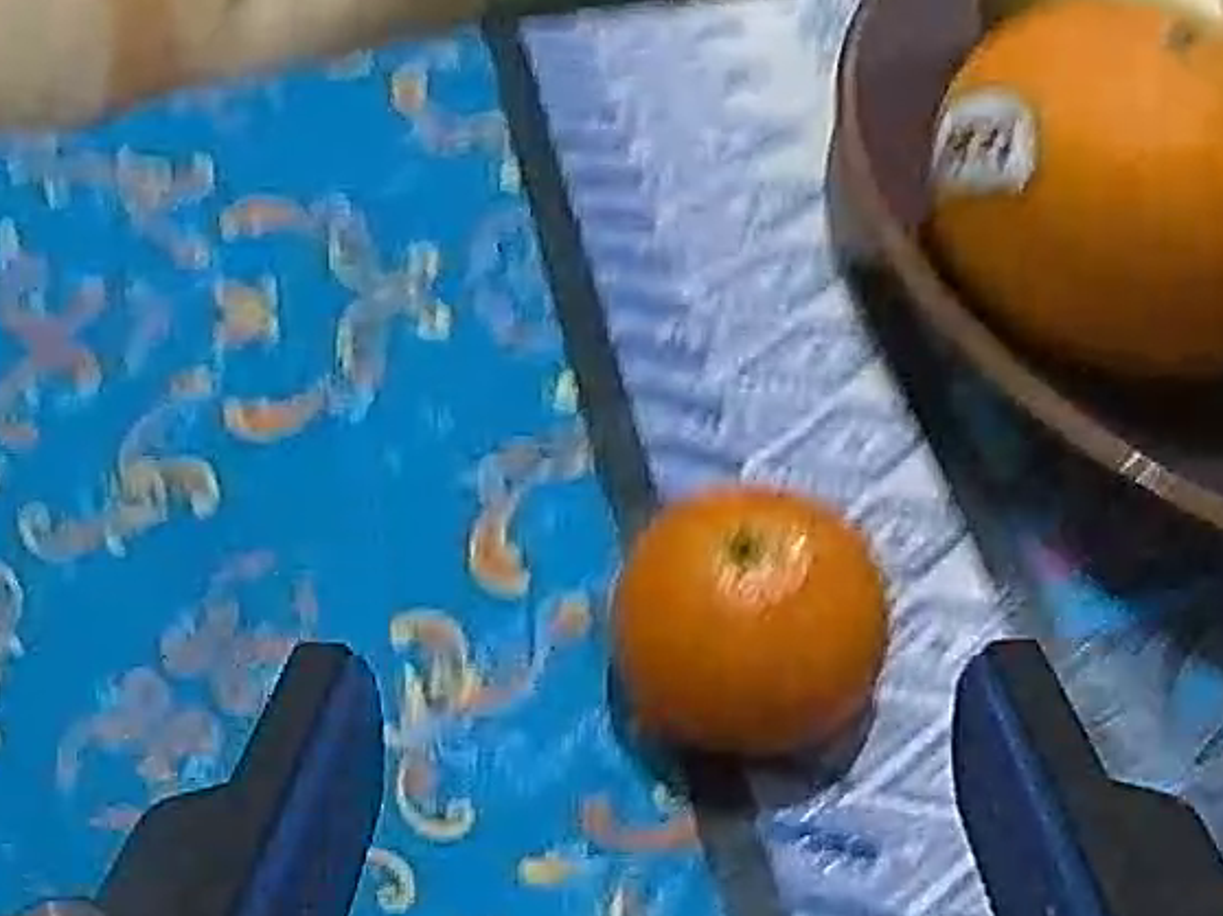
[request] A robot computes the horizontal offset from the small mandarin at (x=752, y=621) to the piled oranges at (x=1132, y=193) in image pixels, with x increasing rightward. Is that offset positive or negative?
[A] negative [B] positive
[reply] B
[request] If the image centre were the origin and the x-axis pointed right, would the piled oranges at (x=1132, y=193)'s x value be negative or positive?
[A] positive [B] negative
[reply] A
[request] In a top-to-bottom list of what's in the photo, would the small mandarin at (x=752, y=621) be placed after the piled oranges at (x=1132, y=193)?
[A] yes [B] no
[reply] A
